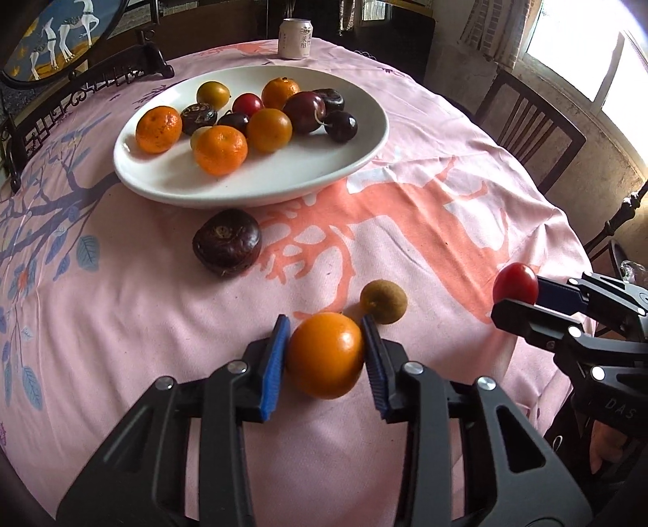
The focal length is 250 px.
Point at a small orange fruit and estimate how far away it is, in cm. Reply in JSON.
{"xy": [325, 359], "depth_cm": 9.3}
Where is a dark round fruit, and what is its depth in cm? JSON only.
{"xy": [340, 125], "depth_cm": 19.3}
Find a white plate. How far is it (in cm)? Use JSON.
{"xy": [311, 161], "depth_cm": 18.9}
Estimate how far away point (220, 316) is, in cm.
12.6
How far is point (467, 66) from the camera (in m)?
0.927
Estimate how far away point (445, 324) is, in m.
0.139
